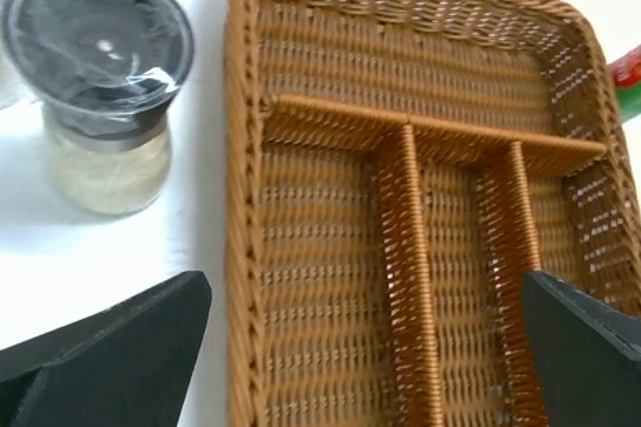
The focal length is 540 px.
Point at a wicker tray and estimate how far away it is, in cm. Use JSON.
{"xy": [427, 144], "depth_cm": 35.4}
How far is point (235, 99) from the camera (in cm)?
28.5
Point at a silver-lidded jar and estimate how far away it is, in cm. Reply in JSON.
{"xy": [98, 39], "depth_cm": 18.8}
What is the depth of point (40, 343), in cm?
9.2
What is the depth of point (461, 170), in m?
0.398
